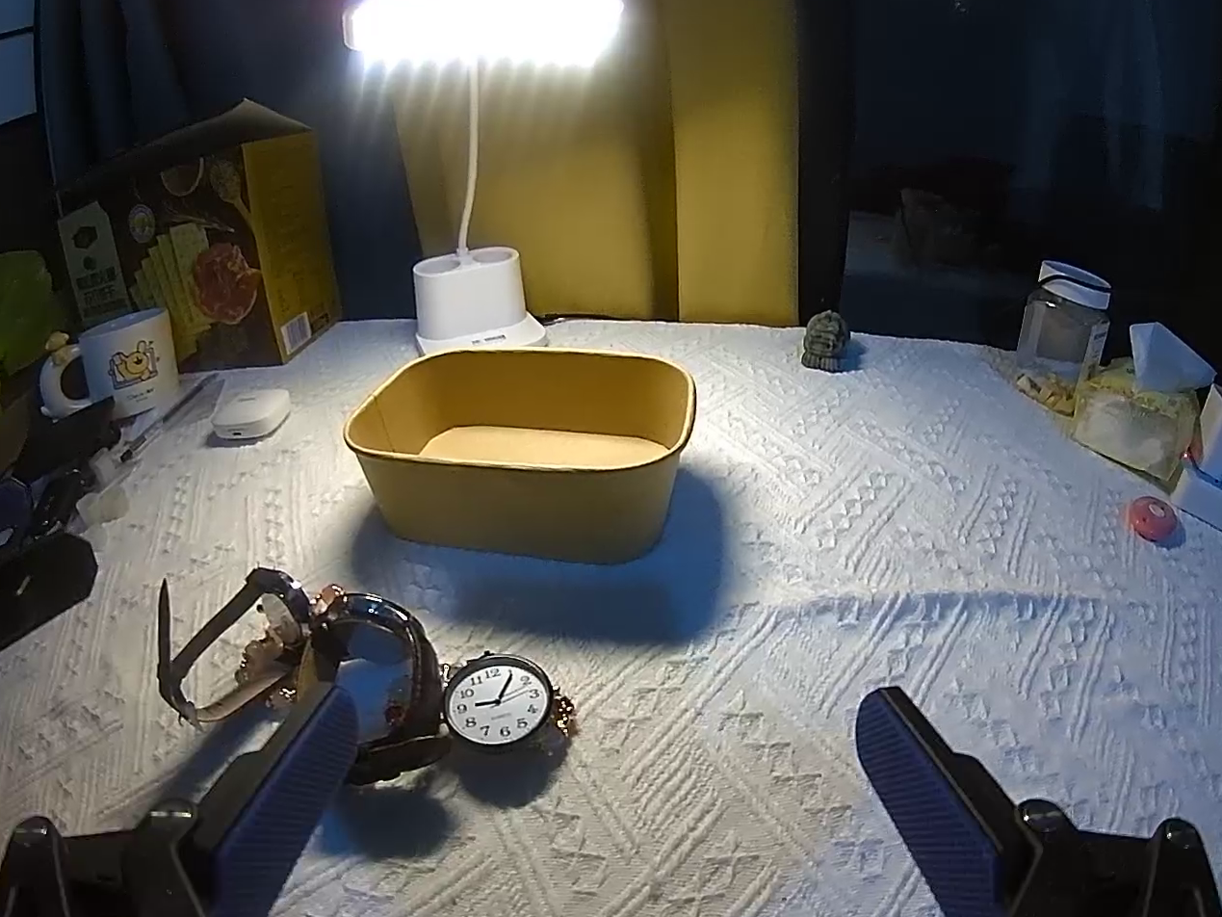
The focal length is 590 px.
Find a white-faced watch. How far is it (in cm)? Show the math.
Position in the image: (500, 697)
Edges: (443, 702), (571, 702)
Apparent size = 571 - 443 = 128 px
True size ≈ 4.5 cm
Depth = focal length * true size / apparent size = 590 * 4.5 / 128 = 20.7 cm
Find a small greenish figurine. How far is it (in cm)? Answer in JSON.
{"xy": [826, 332], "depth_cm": 40.5}
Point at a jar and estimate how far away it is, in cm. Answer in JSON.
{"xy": [1062, 337], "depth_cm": 34.4}
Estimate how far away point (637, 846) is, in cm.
16.4
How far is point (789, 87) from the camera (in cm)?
33.9
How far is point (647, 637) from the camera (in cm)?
23.2
